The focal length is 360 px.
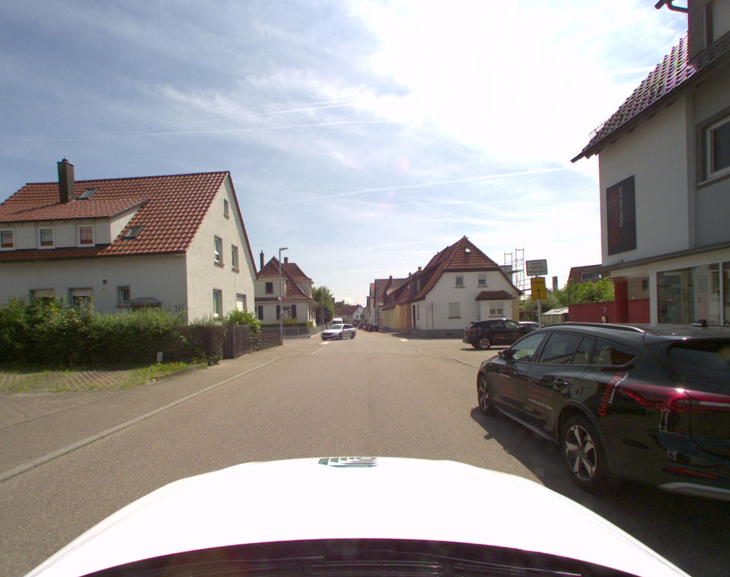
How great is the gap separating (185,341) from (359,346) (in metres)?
12.3

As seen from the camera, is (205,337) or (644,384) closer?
(644,384)

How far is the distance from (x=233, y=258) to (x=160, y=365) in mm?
10829

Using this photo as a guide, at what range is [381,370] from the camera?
445 inches

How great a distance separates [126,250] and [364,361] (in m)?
10.8

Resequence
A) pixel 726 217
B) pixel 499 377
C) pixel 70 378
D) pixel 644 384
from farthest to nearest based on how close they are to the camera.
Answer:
pixel 70 378, pixel 726 217, pixel 499 377, pixel 644 384

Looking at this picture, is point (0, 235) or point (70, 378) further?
point (0, 235)

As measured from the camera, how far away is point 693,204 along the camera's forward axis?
919 cm

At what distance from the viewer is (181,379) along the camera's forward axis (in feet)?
30.7

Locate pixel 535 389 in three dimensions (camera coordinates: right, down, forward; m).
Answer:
(1.96, 1.17, 4.20)

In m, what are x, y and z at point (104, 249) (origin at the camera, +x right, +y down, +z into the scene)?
(-10.94, -1.62, 14.53)

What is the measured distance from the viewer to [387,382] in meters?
8.99

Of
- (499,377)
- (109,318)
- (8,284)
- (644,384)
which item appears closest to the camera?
(644,384)

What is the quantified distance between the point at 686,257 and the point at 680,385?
28.2 feet

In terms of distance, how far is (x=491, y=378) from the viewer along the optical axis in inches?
219

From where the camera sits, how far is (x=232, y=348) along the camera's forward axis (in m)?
14.4

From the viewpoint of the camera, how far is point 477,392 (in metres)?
6.31

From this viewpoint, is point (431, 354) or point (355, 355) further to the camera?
point (431, 354)

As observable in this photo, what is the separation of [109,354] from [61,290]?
520 cm

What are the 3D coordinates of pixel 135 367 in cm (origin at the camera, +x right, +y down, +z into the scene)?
(-773, 262, 1137)

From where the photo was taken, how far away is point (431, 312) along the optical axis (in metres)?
33.9

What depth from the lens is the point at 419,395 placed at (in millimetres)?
7382

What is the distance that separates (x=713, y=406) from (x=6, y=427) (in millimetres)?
8074
